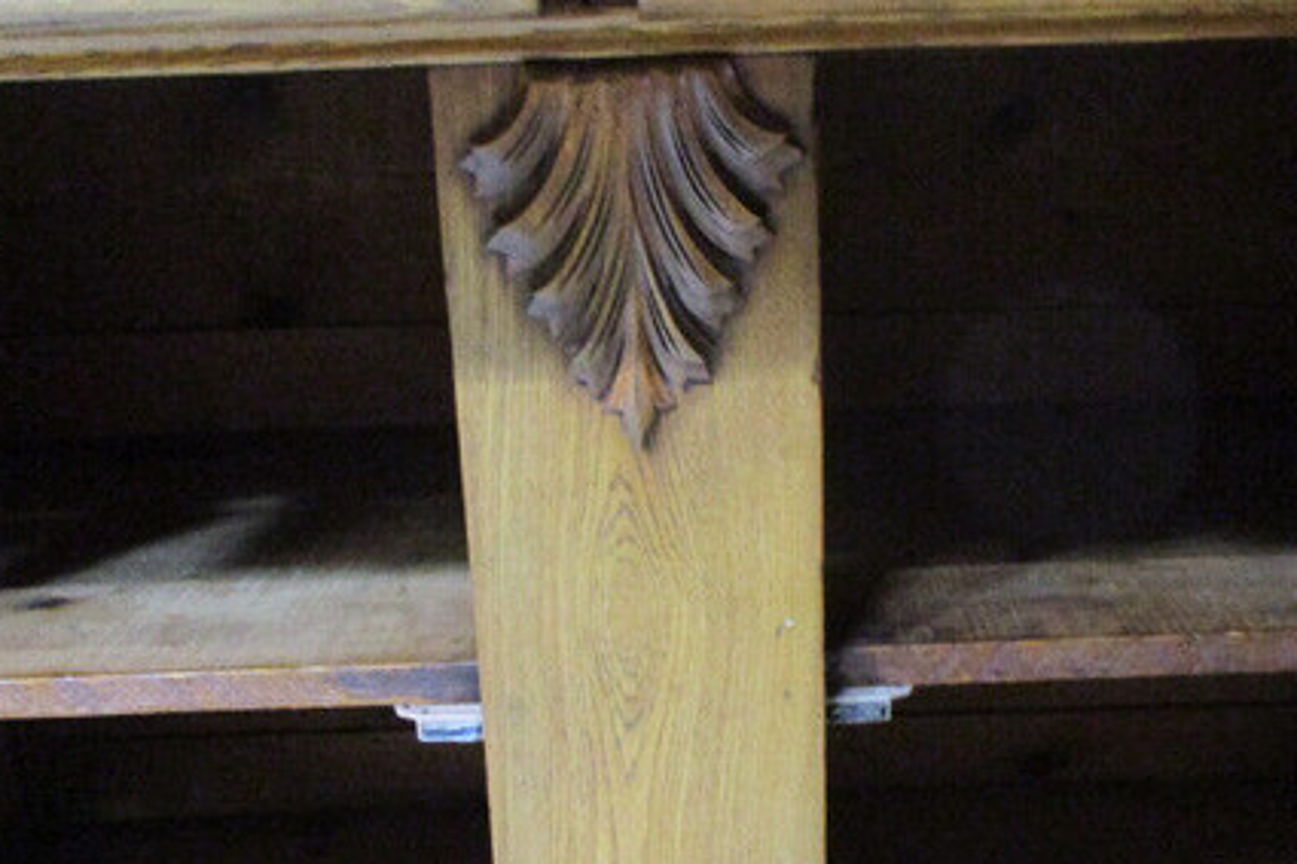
The 3D distance between the point at column 660, row 154 and the point at column 541, row 596 comes to 7 inches.
The distance separating the carved leaf ornament at column 633, row 221 and the point at column 666, row 334 is roughly 2 inches.
The scene depth at the carved leaf ornament at column 633, row 221 is 30 inches.
